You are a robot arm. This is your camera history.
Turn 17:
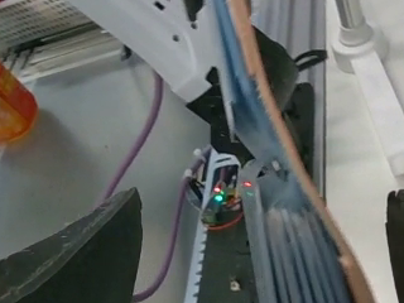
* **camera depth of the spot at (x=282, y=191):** 115 mm.
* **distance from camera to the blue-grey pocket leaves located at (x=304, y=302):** 114 mm.
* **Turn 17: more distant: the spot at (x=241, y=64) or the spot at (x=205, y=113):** The spot at (x=205, y=113).
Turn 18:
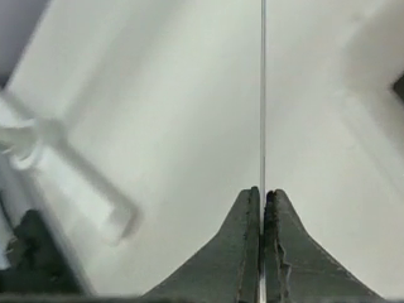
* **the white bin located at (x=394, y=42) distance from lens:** 294 mm.
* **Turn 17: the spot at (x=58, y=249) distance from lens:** 104 mm.
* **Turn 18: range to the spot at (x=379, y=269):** 327 mm.
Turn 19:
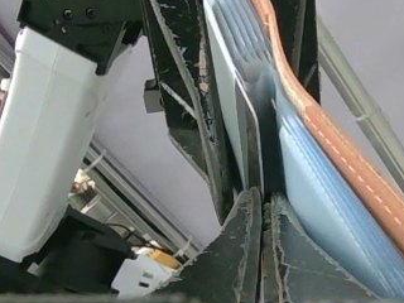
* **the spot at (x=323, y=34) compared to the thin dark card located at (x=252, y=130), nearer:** The thin dark card located at (x=252, y=130).
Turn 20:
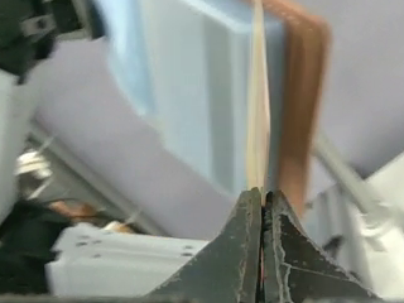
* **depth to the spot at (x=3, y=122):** 462 mm.
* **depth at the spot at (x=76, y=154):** 869 mm.
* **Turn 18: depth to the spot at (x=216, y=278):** 87 mm.
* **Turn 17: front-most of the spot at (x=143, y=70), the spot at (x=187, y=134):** The spot at (x=187, y=134).
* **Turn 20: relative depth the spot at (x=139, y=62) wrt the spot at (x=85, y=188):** -639 mm.
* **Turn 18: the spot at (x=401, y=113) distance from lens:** 312 mm.
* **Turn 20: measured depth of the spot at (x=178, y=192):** 884 mm.
